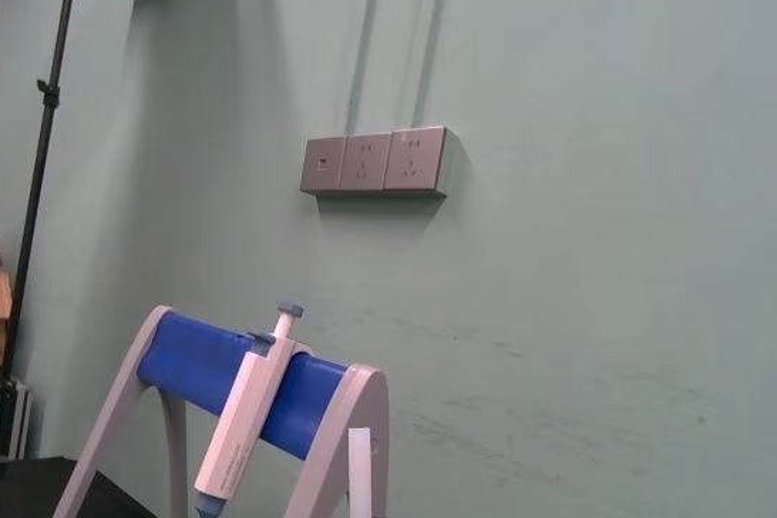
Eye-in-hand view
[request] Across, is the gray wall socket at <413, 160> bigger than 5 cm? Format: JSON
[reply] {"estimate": true}
